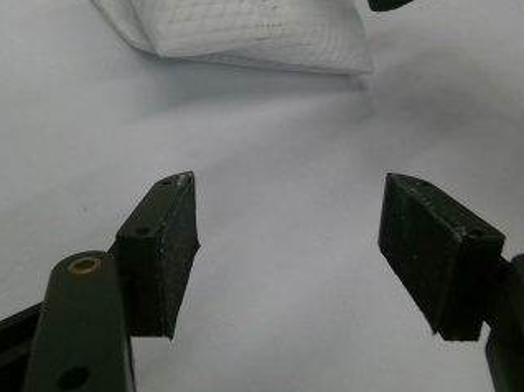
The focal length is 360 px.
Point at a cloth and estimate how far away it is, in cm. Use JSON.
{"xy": [251, 28], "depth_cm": 17.5}
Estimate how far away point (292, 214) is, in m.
0.183
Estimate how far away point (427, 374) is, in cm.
16.9
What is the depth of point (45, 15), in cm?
18.8
